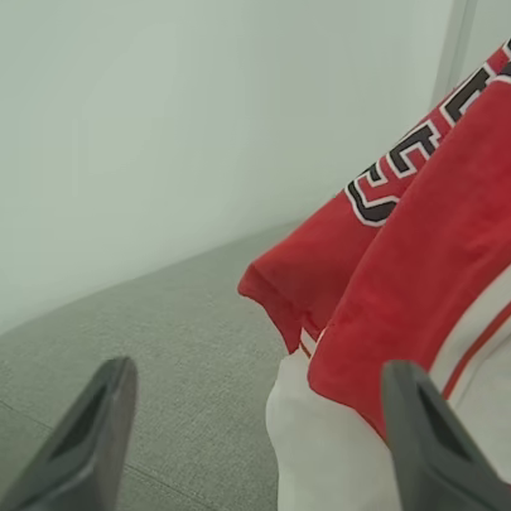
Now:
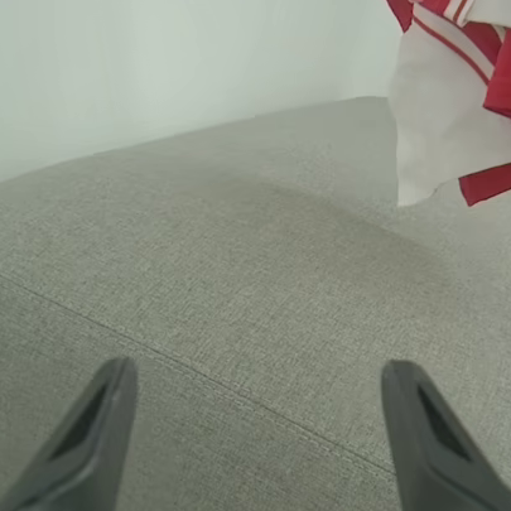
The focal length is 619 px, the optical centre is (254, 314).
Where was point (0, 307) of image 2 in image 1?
[12, 435]
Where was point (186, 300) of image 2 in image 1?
[158, 422]
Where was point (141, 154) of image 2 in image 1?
[138, 289]
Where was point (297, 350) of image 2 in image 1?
[247, 460]
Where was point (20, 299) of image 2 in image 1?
[27, 428]
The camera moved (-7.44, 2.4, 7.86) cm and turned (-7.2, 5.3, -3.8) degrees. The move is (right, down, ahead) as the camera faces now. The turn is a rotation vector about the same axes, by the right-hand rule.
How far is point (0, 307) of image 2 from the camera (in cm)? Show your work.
Same point in image 1: (12, 435)
Lens distortion: small
Without the rotation = (12, 435) rotated by (7.2, -5.3, 3.8) degrees = (-58, 341)
Shift in x = -58 - 0 = -58 px
Pixels from centre = -58 - 254 = -312 px
Depth = (focal length * move right - pixels from centre * move ahead) / shift = (619 * (-7.44) - (-312) * 7.86) / (-58) = (-4605.36 - (-2452.32)) / (-58) = -2153.04 / (-58) = 37.1 cm
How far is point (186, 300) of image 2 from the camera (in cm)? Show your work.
Same point in image 1: (158, 422)
Lens distortion: small
Without the rotation = (158, 422) rotated by (7.2, -5.3, 3.8) degrees = (96, 336)
Shift in x = 96 - 186 = -90 px
Pixels from centre = 96 - 254 = -158 px
Depth = (focal length * move right - pixels from centre * move ahead) / shift = (619 * (-7.44) - (-158) * 7.86) / (-90) = (-4605.36 - (-1241.88)) / (-90) = -3363.48 / (-90) = 37.4 cm
